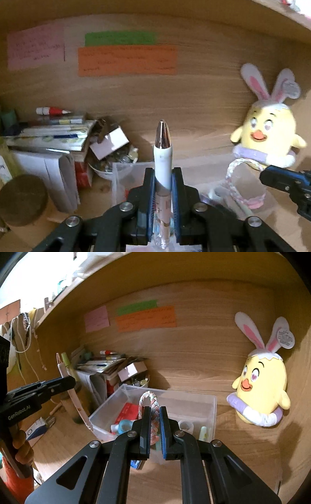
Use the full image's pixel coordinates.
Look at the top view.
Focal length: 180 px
The depth of the white pen @ (163,161) is 0.10 metres.
From the viewpoint of this photo, point (182,80) is 0.38 metres away.
From point (147,90) to the white pen @ (163,161) it is 0.29 metres.
Point (193,33) has a depth from the camera of 0.34 metres.
Of point (147,90) and point (82,197), the more distant from the viewpoint is point (147,90).
Comparing point (210,18) with point (170,96), the object at greater depth is point (170,96).
In camera coordinates, point (79,10) has a depth of 0.24 metres.
The distance from point (79,10) to point (210,18) is 0.26 metres.
